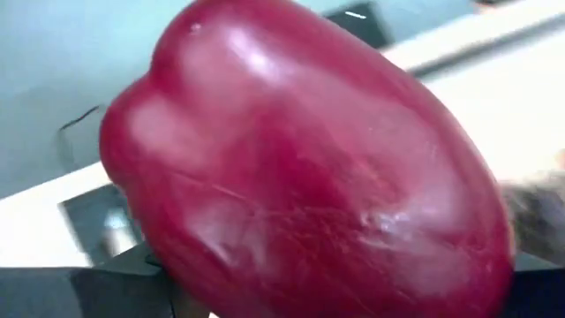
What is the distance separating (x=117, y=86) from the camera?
32.6 cm

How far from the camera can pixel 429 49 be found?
304 millimetres

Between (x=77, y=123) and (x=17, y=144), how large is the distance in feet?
0.24

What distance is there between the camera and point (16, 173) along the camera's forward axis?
0.33m

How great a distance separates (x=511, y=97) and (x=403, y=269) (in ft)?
1.22

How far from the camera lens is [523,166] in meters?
0.33

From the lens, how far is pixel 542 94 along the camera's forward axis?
1.056 ft

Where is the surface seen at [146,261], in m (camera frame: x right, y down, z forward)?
(-0.030, 0.022, 0.062)

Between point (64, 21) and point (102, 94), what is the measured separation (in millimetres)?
88

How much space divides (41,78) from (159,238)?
0.38m

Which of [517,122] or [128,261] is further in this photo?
[517,122]

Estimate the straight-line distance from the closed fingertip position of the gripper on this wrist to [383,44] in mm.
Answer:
274

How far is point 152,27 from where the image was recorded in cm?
31.8

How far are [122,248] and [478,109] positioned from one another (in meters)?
0.43

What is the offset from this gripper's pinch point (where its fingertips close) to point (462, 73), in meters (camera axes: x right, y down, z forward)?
(0.190, -0.117, 0.209)

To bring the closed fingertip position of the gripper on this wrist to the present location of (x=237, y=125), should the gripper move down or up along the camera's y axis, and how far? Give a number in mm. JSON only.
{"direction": "up", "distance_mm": 26}

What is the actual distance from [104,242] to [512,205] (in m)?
0.47

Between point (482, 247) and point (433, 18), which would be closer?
point (482, 247)

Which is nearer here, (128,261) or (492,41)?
(128,261)

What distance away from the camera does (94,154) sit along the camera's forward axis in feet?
1.07

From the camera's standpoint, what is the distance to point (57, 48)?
320 mm

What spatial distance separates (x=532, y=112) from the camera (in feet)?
1.06

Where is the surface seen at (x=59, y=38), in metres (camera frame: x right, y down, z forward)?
(-0.253, -0.138, 0.319)

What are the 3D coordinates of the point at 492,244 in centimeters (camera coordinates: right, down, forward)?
(4.1, 1.6, 5.6)

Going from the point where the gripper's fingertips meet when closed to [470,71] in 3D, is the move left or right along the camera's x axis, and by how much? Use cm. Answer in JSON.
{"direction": "right", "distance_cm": 20.0}
